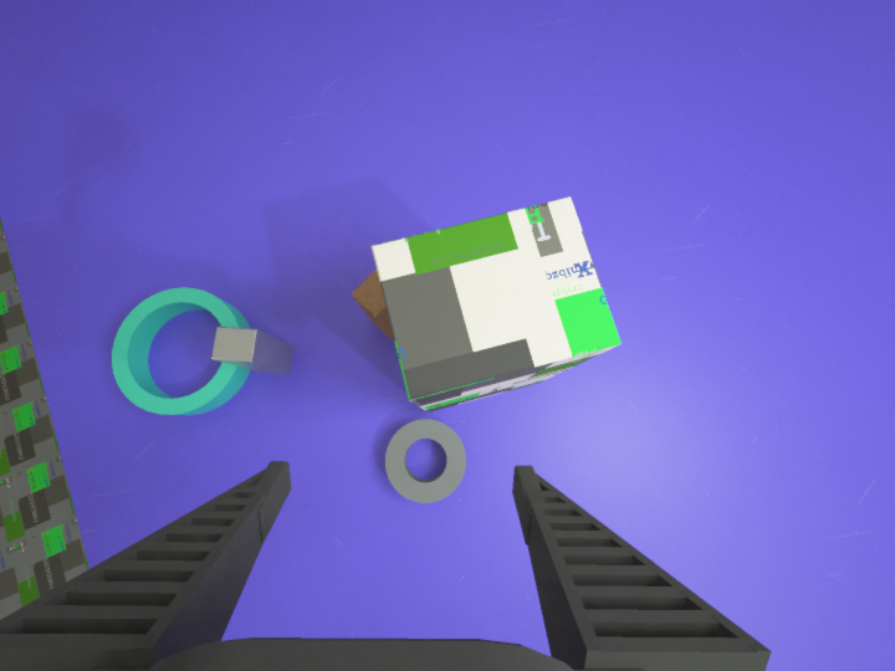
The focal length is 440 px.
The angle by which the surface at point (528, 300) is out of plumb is 90 degrees.
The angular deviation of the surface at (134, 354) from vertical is 0 degrees.
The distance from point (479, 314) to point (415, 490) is 188 mm.
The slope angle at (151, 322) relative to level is 89 degrees.
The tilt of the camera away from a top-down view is 11 degrees.
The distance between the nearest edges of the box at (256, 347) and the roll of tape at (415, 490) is 100 mm.
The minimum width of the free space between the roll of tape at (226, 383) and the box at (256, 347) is 6 mm.
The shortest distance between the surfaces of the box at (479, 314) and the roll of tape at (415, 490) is 6 mm.
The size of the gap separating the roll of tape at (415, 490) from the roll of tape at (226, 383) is 131 mm.
